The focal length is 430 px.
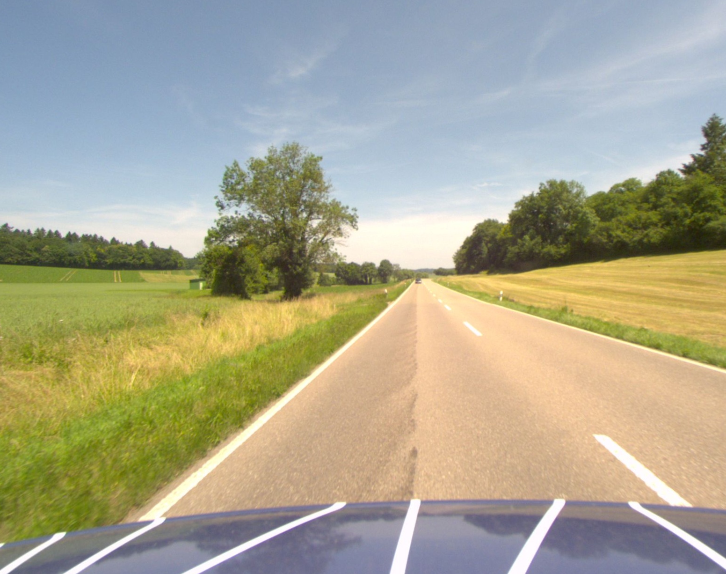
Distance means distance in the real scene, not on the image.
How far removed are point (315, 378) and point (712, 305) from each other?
30.7m

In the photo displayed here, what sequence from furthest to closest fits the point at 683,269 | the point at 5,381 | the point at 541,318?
the point at 683,269, the point at 541,318, the point at 5,381

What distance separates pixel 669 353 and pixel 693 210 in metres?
83.3

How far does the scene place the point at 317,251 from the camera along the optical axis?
5816 cm

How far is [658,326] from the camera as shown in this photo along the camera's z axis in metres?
19.5

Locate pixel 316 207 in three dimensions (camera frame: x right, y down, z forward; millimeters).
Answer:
(-5899, -10907, 59498)

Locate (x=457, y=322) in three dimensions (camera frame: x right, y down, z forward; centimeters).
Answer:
(384, 141, 1652)

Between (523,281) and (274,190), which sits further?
(523,281)

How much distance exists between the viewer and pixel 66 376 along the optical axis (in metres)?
9.00

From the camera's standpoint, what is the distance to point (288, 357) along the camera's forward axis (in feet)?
28.9

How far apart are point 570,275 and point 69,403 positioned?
69427 millimetres

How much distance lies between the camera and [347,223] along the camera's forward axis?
62567 mm

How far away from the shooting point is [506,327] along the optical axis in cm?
1437

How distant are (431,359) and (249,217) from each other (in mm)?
49233

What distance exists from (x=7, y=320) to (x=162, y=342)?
20.2 feet

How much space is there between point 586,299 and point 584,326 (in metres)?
26.6

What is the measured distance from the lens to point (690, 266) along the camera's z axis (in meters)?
48.9

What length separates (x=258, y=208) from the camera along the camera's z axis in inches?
2209

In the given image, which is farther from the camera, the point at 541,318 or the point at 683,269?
the point at 683,269

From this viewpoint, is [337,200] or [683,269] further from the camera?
[337,200]

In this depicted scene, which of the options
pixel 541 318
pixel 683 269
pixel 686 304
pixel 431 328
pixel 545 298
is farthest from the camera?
pixel 683 269

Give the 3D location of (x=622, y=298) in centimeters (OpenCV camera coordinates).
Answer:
(2304, 101, 3490)

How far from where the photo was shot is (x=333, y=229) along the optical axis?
217ft
